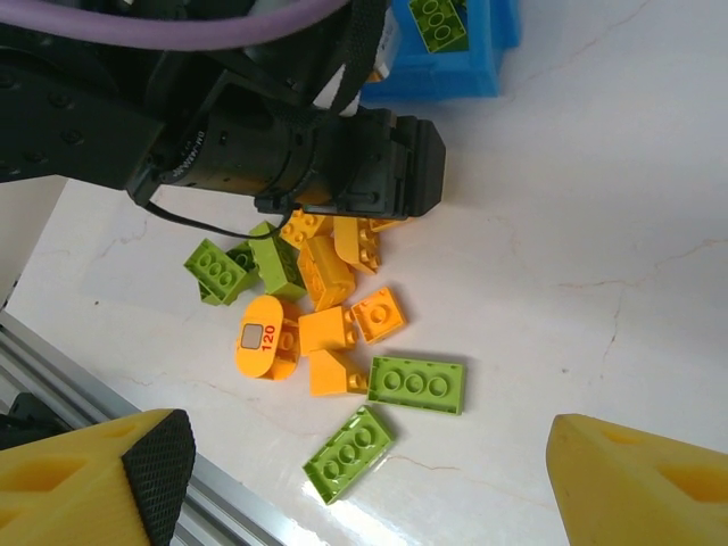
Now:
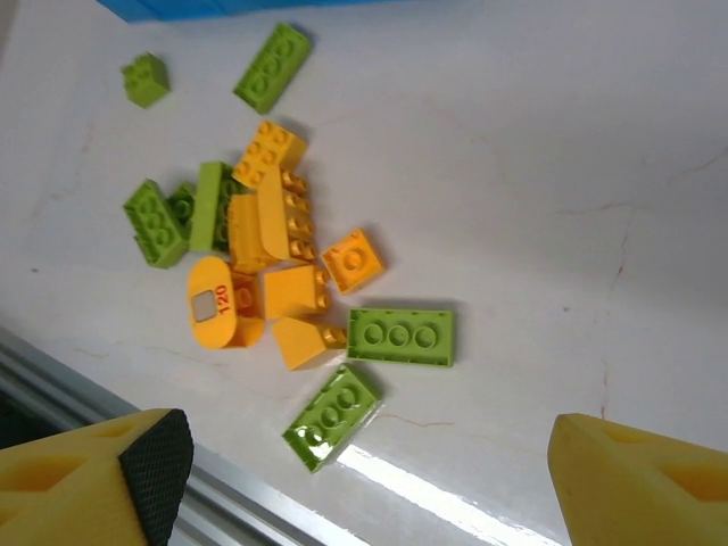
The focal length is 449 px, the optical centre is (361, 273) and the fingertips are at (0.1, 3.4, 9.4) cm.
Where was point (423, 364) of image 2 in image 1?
[435, 411]
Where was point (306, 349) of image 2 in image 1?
[333, 382]
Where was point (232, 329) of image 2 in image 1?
[269, 364]
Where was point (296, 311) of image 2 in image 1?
[328, 345]
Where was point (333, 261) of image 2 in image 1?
[362, 313]
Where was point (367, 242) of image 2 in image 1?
[393, 300]
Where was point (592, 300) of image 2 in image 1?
[587, 364]
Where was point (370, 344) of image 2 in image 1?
[388, 389]
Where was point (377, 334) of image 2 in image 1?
[395, 381]
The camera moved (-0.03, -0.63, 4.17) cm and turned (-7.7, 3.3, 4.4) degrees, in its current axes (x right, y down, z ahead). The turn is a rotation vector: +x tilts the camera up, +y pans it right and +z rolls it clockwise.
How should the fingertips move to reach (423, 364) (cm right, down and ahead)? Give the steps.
Match in image 1: (435, 411)
Lens distortion: small
Corrected for the turn = (435, 411) rotated by (7.7, -3.3, -4.4) degrees = (414, 342)
Disparity in y = 342 - 364 = -22 px
Pixels from centre = 342 - 273 = 69 px
Depth = (focal length * move down - pixels from centre * move ahead) / disparity = (449 * (-0.63) - 69 * 4.17) / (-22) = (-282.87 - 287.73) / (-22) = -570.6 / (-22) = 25.9 cm
Right of the camera = (x - centre x) * depth / focal length = (423 - 361) * 25.9 / 449 = 3.6 cm
Down from the camera = (y - centre y) * depth / focal length = (364 - 273) * 25.9 / 449 = 5.2 cm
From the fingertips = (right, down, depth) - fingertips = (3.6, 5.2, 25.9) - (0.1, 3.4, 9.4) = (3.5, 1.8, 16.5) cm
Between the fingers? no
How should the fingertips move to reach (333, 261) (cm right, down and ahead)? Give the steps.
Match in image 1: (362, 313)
Lens distortion: small
Corrected for the turn = (362, 313) rotated by (7.7, -3.3, -4.4) degrees = (337, 253)
Disparity in y = 253 - 261 = -8 px, too small to triangulate
Depth by eye: about 29.0 cm
Right of the camera = (x - centre x) * depth / focal length = (333 - 361) * 29.0 / 449 = -1.8 cm
Down from the camera = (y - centre y) * depth / focal length = (261 - 273) * 29.0 / 449 = -0.8 cm
From the fingertips = (right, down, depth) - fingertips = (-1.8, -0.8, 29.0) - (0.1, 3.4, 9.4) = (-1.9, -4.2, 19.6) cm
Between the fingers? no
